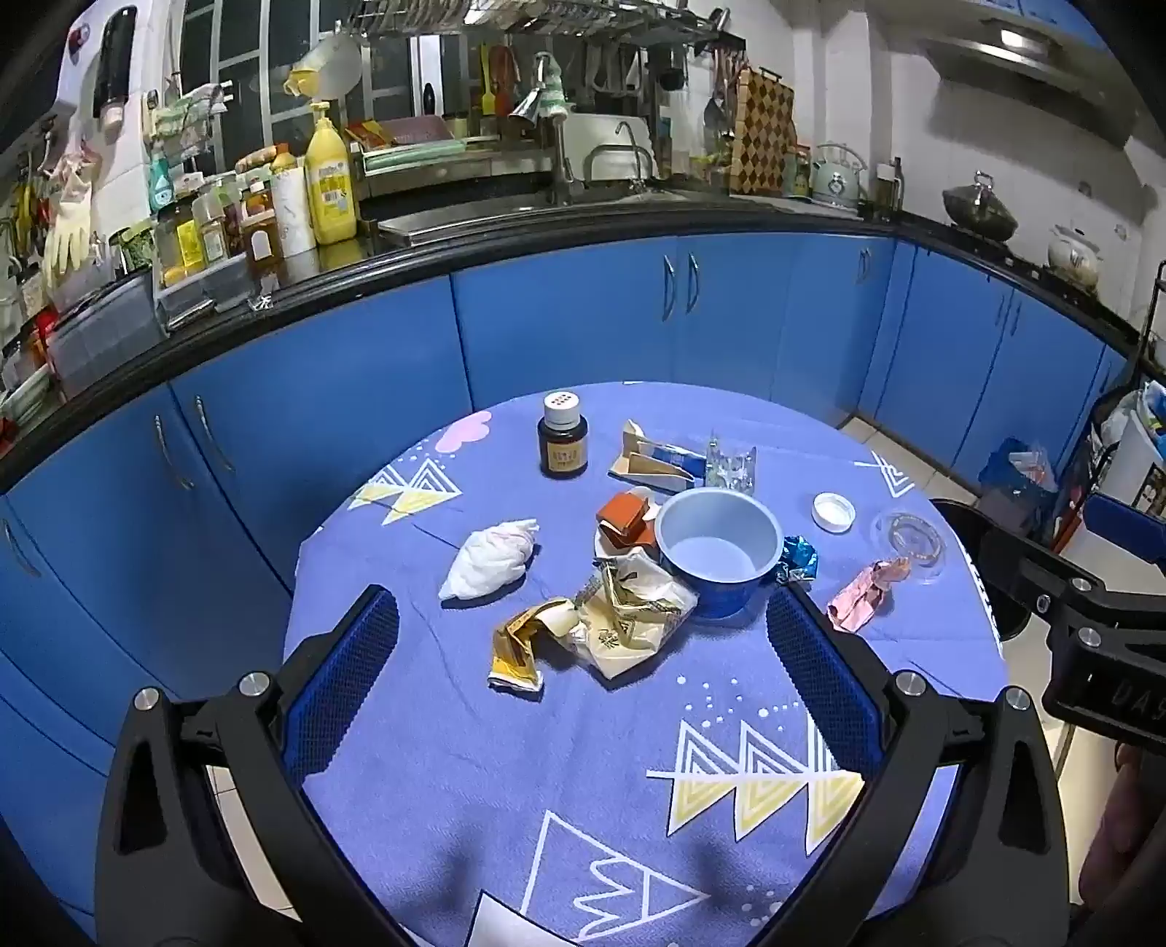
Prompt: Not the length, the width: how wide is the small brown bottle?
A) 2.5 inches
B) 1.1 inches
C) 1.6 inches
Response: C) 1.6 inches

Prompt: length the small brown bottle please
A) 7.6 inches
B) 4.8 inches
C) 1.9 inches
D) 3.0 inches
Response: D) 3.0 inches

Prompt: Along the viewing direction, how far away is the blue wrapper at (799, 557)?
A) 1.3 inches
B) 5.5 inches
C) 11.1 inches
D) 2.7 inches
Response: C) 11.1 inches

Prompt: The small brown bottle is how far from the camera?
A) 14.9 inches
B) 8.3 inches
Response: A) 14.9 inches

